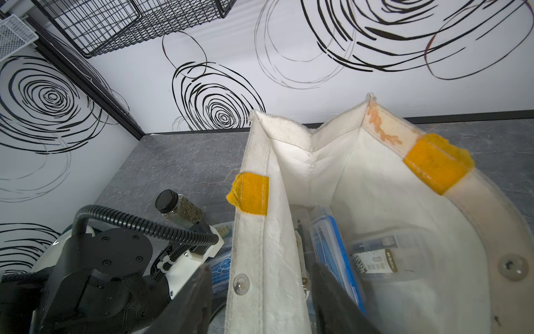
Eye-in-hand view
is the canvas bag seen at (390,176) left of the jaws no
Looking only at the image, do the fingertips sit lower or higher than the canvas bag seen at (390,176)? Lower.
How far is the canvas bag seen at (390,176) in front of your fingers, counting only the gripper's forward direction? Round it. 11 centimeters forward.
